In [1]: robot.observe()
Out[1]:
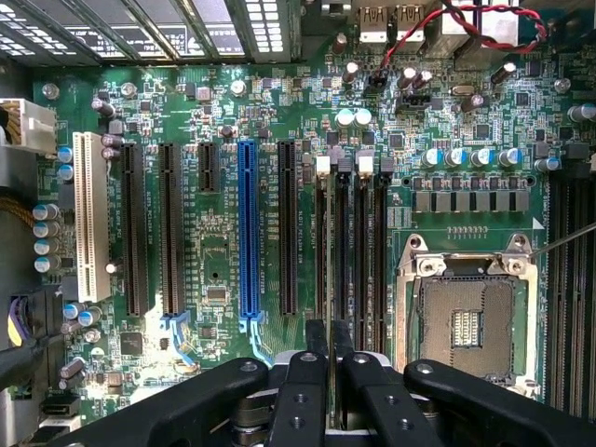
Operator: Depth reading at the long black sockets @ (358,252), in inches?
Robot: 7.6 in
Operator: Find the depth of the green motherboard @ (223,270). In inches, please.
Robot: 7.7 in
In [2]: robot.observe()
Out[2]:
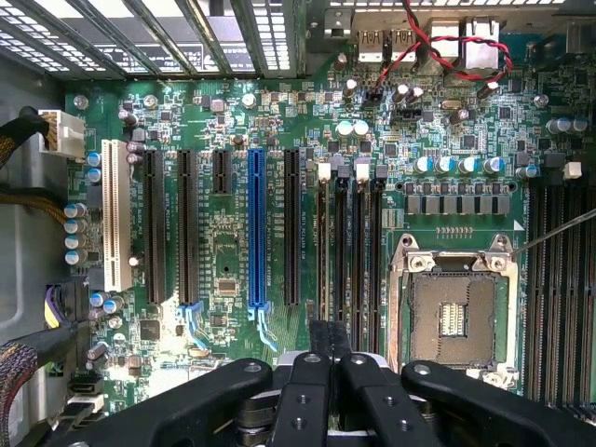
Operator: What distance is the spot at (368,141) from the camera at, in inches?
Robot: 8.4 in
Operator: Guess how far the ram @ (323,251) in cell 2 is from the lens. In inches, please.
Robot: 8.5 in
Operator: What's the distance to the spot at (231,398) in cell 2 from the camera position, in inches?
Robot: 3.6 in
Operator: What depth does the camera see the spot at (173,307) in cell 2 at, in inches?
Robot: 8.6 in
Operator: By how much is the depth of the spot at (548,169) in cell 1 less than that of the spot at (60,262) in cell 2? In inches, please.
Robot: 1.2 in
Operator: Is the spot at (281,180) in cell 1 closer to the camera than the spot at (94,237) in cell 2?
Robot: yes
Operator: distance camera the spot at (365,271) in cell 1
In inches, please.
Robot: 7.6 in
